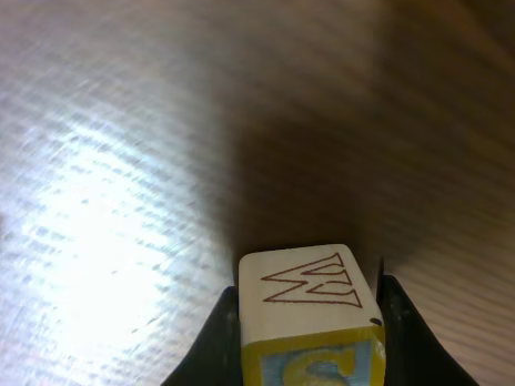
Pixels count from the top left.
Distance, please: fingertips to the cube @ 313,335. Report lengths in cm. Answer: about 2.5 centimeters
